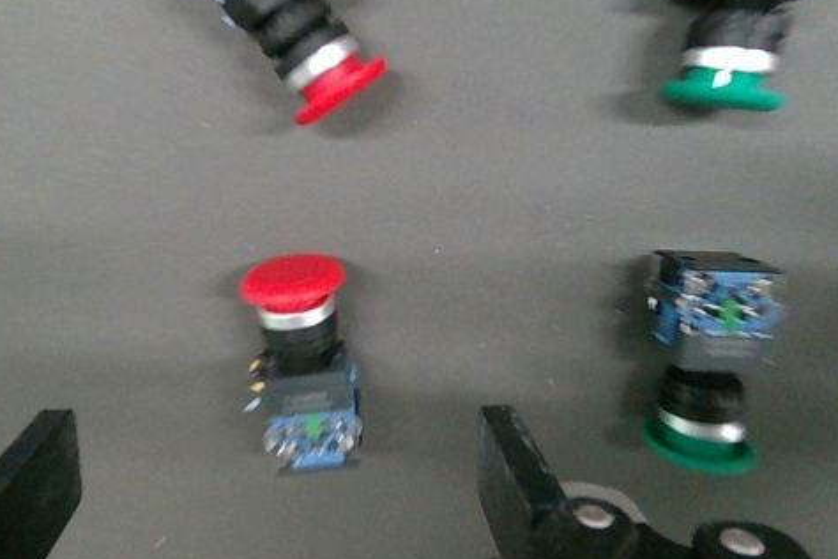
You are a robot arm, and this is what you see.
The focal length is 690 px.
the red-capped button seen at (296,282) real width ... 3.8 cm.
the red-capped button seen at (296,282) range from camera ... 25.0 cm.
